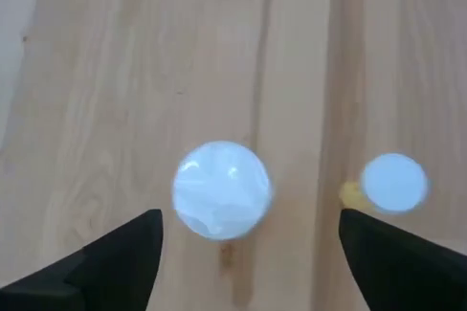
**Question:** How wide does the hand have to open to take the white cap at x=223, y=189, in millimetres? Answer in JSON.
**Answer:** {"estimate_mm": 45}

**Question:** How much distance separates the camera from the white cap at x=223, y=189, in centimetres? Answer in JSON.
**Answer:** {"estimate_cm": 14.2}

